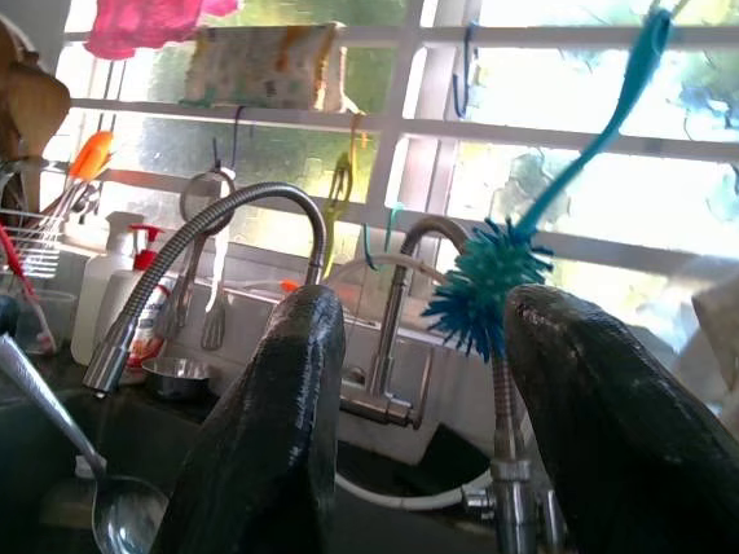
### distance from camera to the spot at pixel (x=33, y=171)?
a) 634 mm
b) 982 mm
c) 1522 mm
a)

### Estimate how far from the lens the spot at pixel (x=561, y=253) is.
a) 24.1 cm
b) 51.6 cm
b)

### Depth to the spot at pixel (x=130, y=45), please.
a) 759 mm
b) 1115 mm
a)

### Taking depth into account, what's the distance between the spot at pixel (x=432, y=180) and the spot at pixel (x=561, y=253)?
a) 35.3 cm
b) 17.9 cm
b)

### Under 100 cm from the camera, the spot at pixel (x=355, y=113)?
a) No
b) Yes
b)

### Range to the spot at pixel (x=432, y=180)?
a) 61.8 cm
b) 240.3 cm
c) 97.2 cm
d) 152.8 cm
a)

